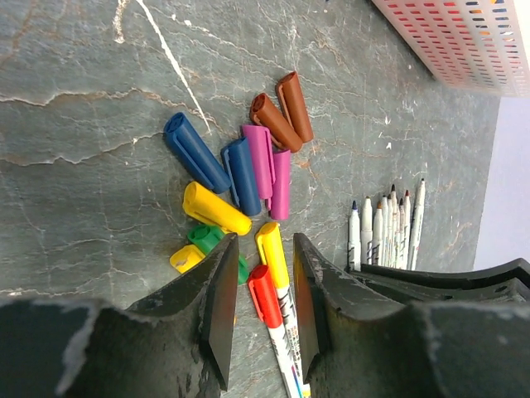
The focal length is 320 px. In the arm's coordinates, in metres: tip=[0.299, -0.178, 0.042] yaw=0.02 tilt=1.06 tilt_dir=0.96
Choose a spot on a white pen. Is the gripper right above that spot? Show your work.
White pen: pixel (420, 196)
Where the gripper would land: (220, 231)
Offset right in the image ≈ 0.281 m
Offset up in the image ≈ -0.001 m
Image right, in the arm's axes = (cos(yaw), sin(yaw)) = (cos(0.02), sin(0.02)) = (1.000, 0.020)
Image up, in the arm's axes = (-sin(yaw), cos(yaw)) = (-0.020, 1.000)
Move = offset right * image right + offset up * image up = 0.281 * (1.000, 0.020) + (-0.001) * (-0.020, 1.000) = (0.281, 0.005) m
Goal = tip + move = (0.299, -0.178) + (0.281, 0.005) = (0.580, -0.173) m
Distance to move = sqrt(0.281^2 + 0.005^2) = 0.281 m
Lined up (within 0.02 m)? 0.281 >= 0.02, so no
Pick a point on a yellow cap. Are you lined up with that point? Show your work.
Yellow cap: pixel (203, 205)
Where the gripper would land: (220, 231)
Offset right in the image ≈ -0.018 m
Offset up in the image ≈ 0.016 m
Image right, in the arm's axes = (cos(yaw), sin(yaw)) = (cos(0.02), sin(0.02)) = (1.000, 0.020)
Image up, in the arm's axes = (-sin(yaw), cos(yaw)) = (-0.020, 1.000)
Move = offset right * image right + offset up * image up = -0.018 * (1.000, 0.020) + 0.016 * (-0.020, 1.000) = (-0.018, 0.016) m
Goal = tip + move = (0.299, -0.178) + (-0.018, 0.016) = (0.281, -0.162) m
Distance to move = sqrt((-0.018)^2 + 0.016^2) = 0.024 m
Lined up (within 0.02 m)? 0.024 >= 0.02, so no
